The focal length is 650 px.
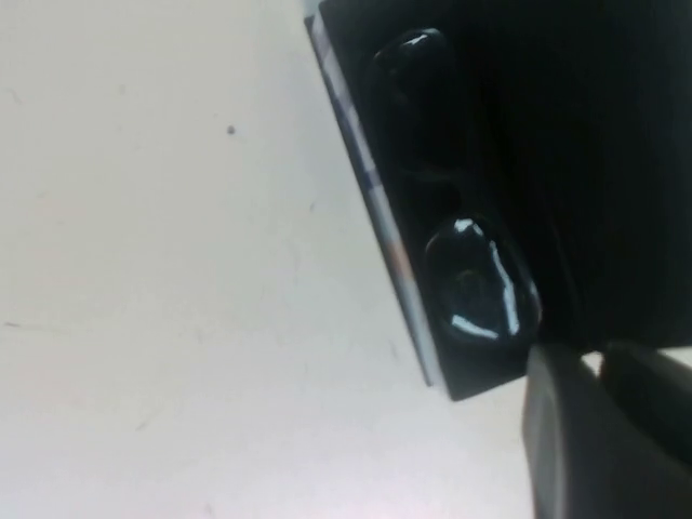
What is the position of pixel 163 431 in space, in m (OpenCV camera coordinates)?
(-0.078, 0.069, 0.285)

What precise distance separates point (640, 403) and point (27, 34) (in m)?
0.270

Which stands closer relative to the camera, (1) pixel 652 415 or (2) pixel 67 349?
(1) pixel 652 415

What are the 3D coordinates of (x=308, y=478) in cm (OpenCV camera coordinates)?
(-1.6, 9.1, 29.2)

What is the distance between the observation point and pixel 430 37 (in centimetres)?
25.4

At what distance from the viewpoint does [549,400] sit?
104 mm

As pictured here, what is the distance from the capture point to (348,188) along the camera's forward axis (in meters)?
0.285

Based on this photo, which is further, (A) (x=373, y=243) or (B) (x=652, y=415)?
(A) (x=373, y=243)

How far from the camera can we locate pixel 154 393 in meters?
0.284

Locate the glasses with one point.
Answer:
(475, 283)

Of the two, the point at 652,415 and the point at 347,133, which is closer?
the point at 652,415

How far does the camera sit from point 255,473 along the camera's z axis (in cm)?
28.9

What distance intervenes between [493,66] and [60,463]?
0.792 ft

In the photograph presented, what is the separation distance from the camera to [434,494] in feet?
0.981

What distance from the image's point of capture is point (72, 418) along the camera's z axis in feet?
0.918

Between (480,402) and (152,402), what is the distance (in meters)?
0.144

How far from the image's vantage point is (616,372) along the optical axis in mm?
105

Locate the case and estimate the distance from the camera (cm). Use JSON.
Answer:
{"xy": [375, 207], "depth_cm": 27.9}

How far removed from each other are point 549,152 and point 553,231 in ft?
0.101
